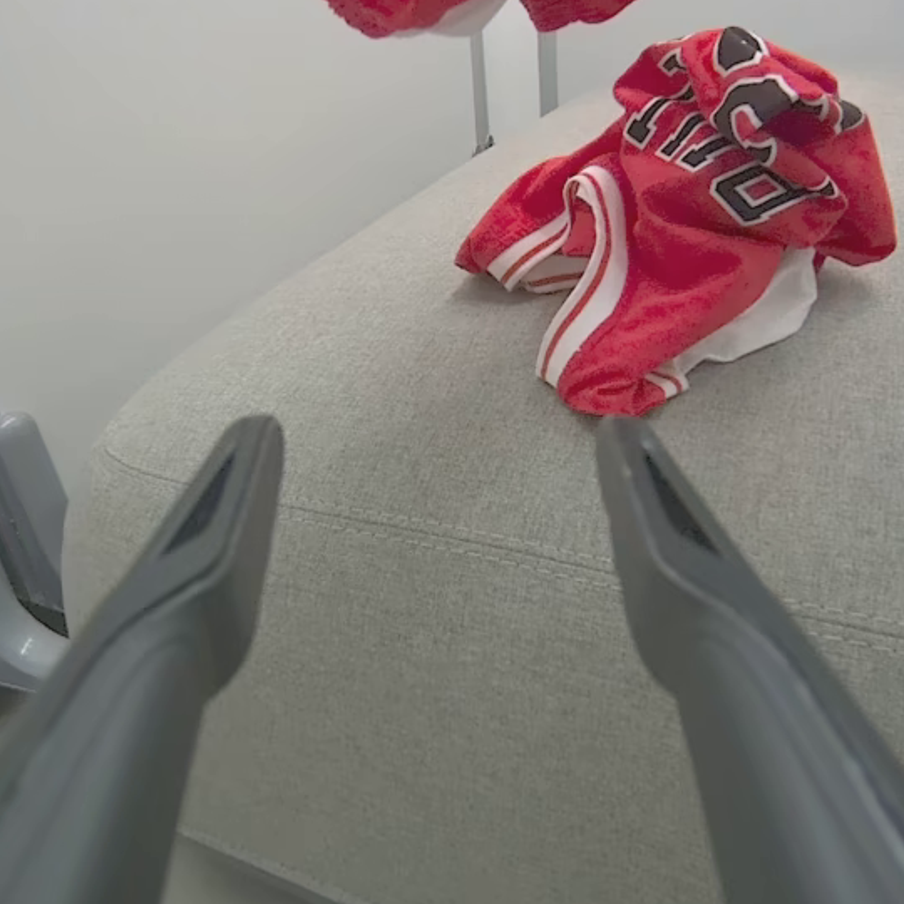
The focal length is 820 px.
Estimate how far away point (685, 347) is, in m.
0.320
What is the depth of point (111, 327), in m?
0.725
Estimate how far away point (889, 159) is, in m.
0.564
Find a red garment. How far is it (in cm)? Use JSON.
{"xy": [685, 220], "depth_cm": 33.6}
